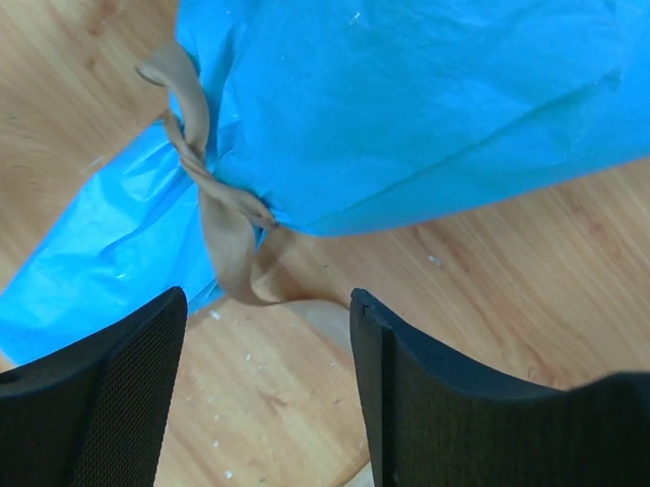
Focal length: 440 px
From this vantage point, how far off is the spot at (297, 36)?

16.4 centimetres

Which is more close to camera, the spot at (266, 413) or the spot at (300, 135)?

the spot at (300, 135)

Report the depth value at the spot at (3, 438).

4.9 centimetres

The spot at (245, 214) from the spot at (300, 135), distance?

6.2 centimetres

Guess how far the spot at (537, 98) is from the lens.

14.6 centimetres

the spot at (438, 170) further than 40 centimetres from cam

no

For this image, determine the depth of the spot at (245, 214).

22.9 centimetres

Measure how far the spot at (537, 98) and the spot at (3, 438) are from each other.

16.0 centimetres

